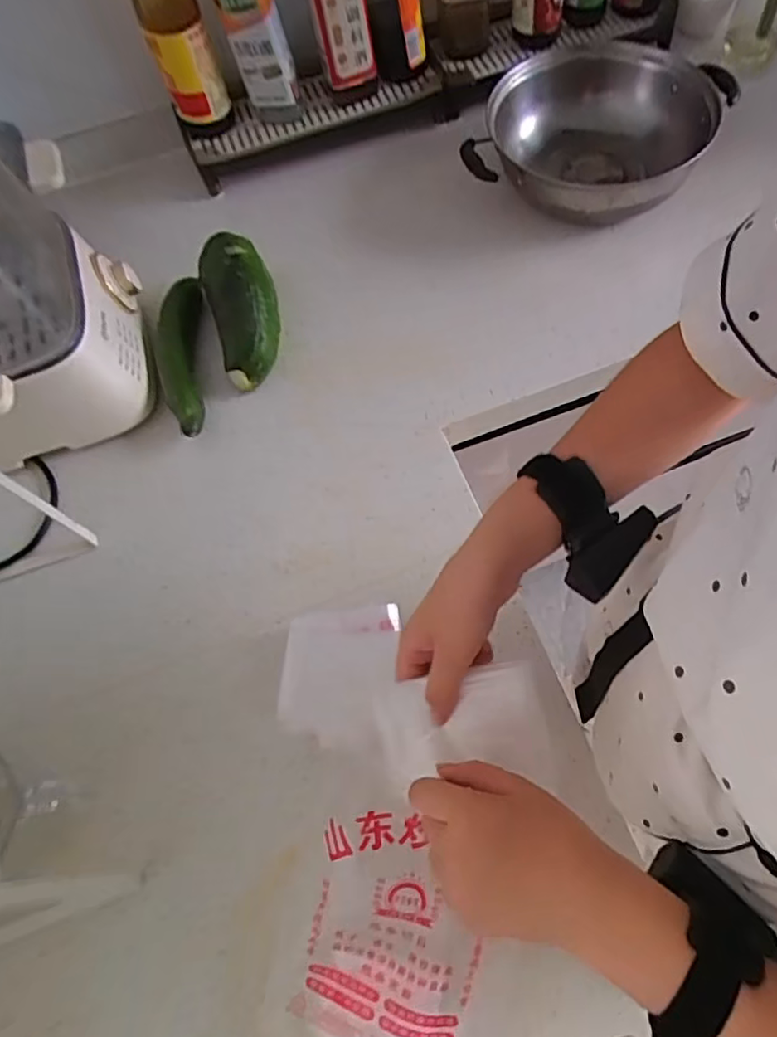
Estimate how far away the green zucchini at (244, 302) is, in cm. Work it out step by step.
Edges: (217, 233), (262, 384)
Actual size ≈ 17.4 cm
Size in pixels = √((262 - 217)² + (384 - 233)²) = 158 px
Focal length ≈ 600 px
Depth = focal length · actual size / size in pixels = 600 · 17.4 / 158 = 66.1 cm
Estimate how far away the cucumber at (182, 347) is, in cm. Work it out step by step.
Edges: (182, 278), (183, 435)
Actual size ≈ 17.2 cm
Size in pixels = √((183 - 182)² + (435 - 278)²) = 157 px
Depth = focal length · actual size / size in pixels = 600 · 17.2 / 157 = 65.7 cm
